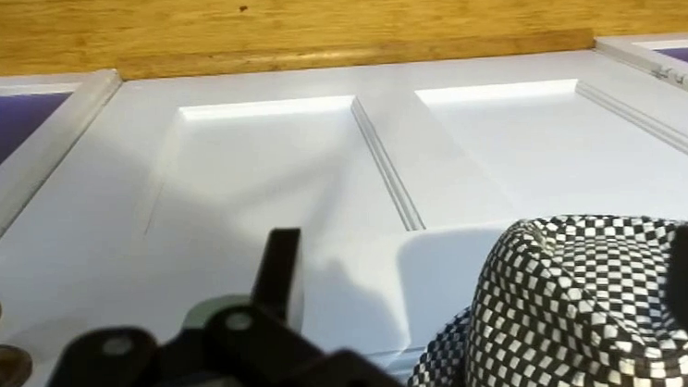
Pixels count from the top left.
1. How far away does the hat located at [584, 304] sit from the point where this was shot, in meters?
around 0.298 meters
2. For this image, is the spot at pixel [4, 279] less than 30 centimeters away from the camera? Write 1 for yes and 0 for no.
0
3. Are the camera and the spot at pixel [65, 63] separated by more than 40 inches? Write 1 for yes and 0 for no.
1
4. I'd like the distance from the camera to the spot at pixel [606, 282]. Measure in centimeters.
around 34.3 centimeters
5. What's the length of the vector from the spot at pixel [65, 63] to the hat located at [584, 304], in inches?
around 47.7 inches
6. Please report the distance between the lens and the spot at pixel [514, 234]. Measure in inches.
around 14.6 inches
